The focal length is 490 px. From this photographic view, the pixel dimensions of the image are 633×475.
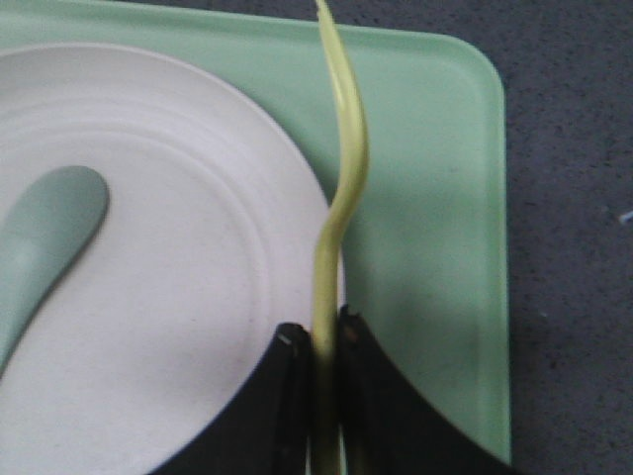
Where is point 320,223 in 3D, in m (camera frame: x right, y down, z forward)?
(0.003, -0.001, 0.209)

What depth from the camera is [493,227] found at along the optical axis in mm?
237

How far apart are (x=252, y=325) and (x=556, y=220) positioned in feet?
0.534

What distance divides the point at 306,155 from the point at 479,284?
10.5cm

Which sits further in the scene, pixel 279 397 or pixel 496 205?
pixel 496 205

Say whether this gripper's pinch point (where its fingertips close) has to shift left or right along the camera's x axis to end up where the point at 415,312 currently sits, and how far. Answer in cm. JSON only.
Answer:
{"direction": "right", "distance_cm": 4.5}

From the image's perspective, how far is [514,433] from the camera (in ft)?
0.730

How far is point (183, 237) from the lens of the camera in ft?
0.736

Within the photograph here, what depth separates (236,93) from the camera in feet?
0.712

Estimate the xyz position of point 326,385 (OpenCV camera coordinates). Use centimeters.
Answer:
(0.3, 3.4, 10.5)

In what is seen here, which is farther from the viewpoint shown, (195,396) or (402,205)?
(402,205)

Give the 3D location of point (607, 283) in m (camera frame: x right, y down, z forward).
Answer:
(0.147, 0.029, 0.245)

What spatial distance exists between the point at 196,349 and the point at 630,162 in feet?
0.801

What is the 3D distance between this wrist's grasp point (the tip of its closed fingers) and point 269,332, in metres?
0.102

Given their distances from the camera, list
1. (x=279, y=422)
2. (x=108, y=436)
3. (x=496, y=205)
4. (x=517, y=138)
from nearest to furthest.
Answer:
1. (x=279, y=422)
2. (x=108, y=436)
3. (x=496, y=205)
4. (x=517, y=138)

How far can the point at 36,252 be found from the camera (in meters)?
0.205

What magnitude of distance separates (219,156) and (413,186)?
0.097 metres

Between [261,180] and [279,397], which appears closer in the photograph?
[279,397]

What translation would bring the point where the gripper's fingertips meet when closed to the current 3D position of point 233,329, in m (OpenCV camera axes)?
(-0.038, 0.014, 0.100)

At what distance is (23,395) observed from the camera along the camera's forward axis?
0.662ft

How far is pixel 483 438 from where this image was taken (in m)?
0.216

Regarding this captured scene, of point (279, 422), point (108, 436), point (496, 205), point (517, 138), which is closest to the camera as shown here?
point (279, 422)

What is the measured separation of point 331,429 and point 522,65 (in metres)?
0.244

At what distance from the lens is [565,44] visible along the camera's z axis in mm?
281

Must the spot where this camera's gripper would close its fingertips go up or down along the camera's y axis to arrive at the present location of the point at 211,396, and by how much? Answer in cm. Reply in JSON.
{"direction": "down", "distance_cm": 4.1}

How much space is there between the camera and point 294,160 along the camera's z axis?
8.40 inches

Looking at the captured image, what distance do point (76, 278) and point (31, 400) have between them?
0.052 m
